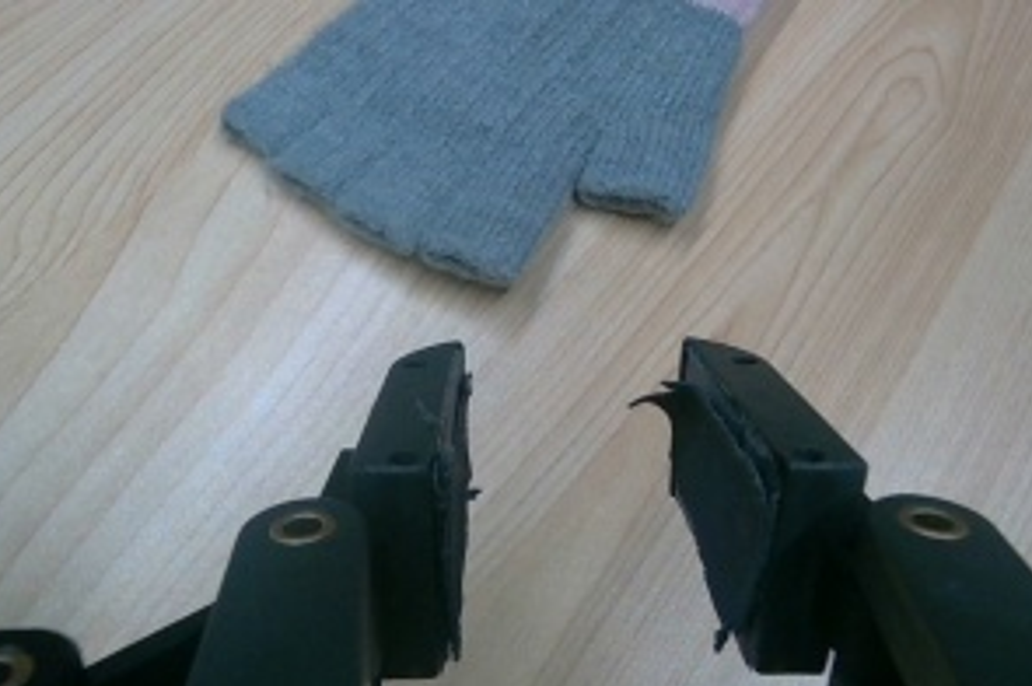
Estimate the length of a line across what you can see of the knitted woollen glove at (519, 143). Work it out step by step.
Real span ≈ 11.8 cm
Endpoints: (243, 143), (711, 143)
Span in the image = 711 − 243 = 468 px
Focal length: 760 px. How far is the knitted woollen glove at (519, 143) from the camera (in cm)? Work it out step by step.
Distance from the camera = focal length × real span / span in the image = 760 × 11.8 / 468 = 19.2 cm
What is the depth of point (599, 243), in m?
0.188
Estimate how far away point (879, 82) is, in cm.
21.4
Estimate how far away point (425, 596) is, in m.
0.085
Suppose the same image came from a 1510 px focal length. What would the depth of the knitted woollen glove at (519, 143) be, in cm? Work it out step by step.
Distance from the camera = focal length × real span / span in the image = 1510 × 11.8 / 468 = 38.1 cm
